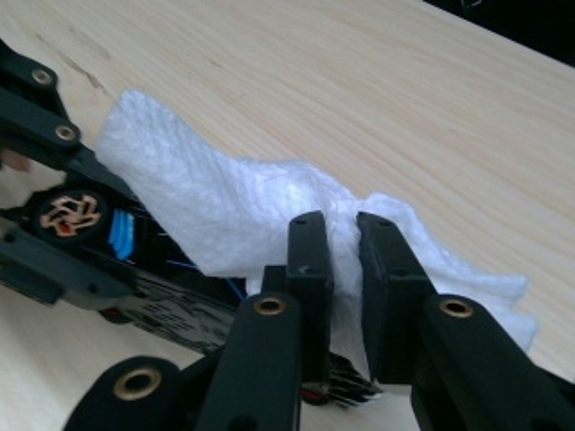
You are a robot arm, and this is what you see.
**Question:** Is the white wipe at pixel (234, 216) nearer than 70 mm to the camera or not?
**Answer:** no

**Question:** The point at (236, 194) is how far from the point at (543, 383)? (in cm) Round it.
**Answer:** Approximately 7 cm.

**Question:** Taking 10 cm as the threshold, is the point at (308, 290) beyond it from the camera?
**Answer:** no

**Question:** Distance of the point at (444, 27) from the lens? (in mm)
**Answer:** I'd say 377 mm.

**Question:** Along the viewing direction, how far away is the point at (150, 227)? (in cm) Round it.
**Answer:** About 13 cm from the camera.

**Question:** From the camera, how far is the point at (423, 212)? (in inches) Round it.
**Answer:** It's roughly 9 in from the lens.

